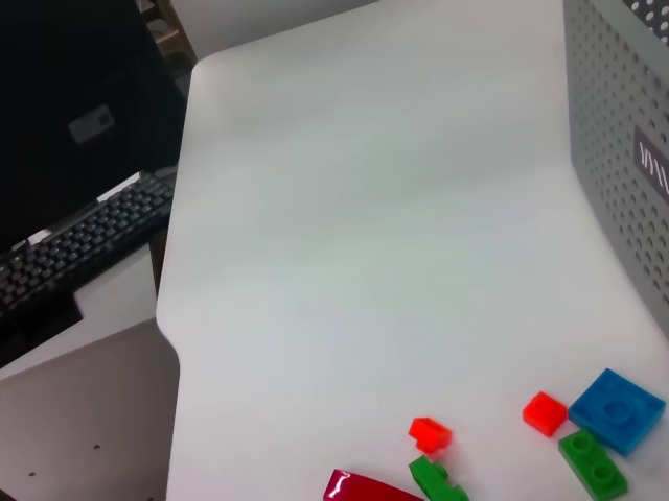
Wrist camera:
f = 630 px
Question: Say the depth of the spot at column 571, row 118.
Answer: Roughly 39.2 centimetres

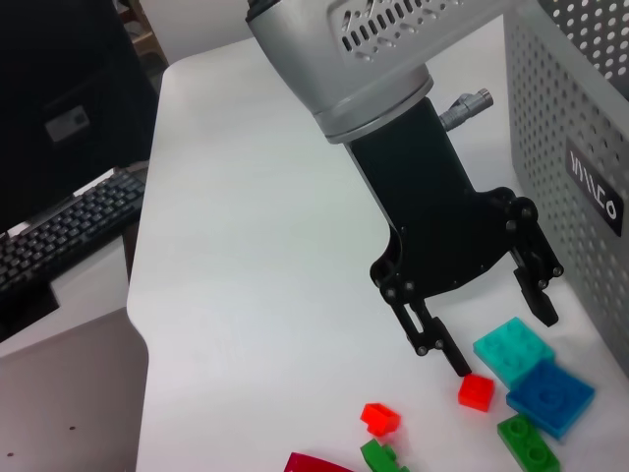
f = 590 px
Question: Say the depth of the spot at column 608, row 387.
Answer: Roughly 31.3 centimetres

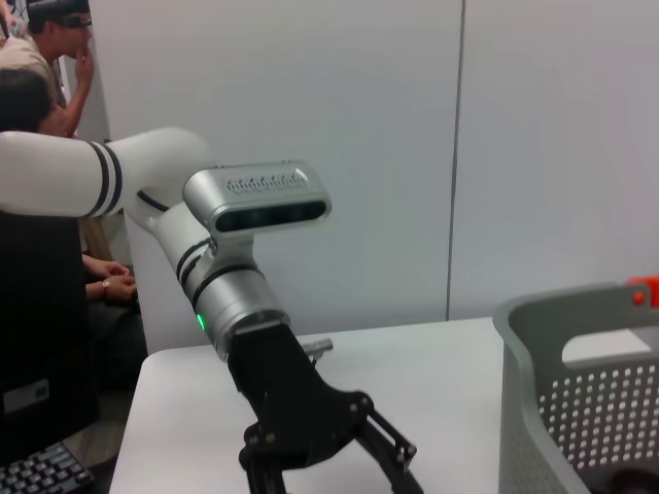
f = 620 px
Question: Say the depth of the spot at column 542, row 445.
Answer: Roughly 35.2 centimetres

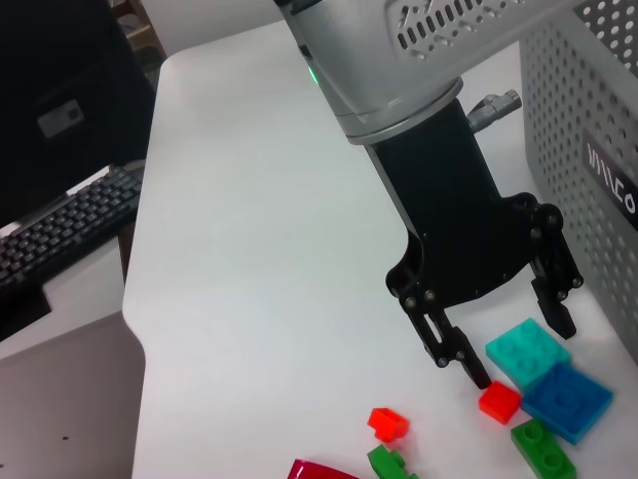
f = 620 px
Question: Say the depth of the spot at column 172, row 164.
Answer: Roughly 57.4 centimetres

